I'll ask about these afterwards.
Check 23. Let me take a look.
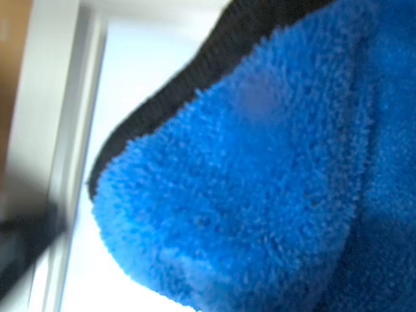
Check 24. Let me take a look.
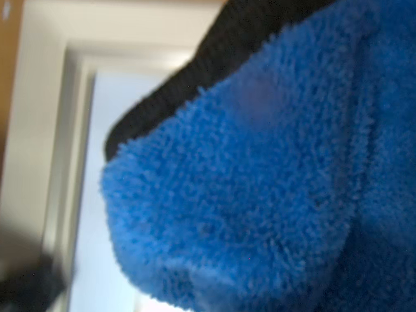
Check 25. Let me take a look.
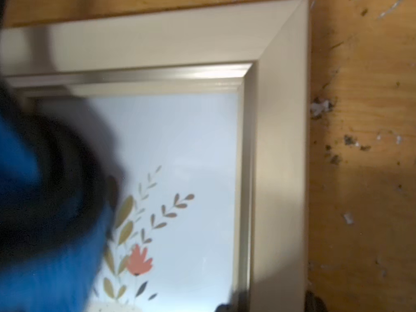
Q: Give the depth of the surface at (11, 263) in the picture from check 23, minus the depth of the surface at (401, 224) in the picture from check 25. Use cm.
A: 3.0 cm
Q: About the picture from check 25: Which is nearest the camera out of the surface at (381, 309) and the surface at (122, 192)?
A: The surface at (381, 309)
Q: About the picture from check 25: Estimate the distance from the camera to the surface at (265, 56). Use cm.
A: Around 9.9 cm
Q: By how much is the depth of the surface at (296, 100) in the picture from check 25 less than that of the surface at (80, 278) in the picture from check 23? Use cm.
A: 4.5 cm
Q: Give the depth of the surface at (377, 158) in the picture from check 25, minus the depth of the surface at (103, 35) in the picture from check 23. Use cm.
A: -4.6 cm
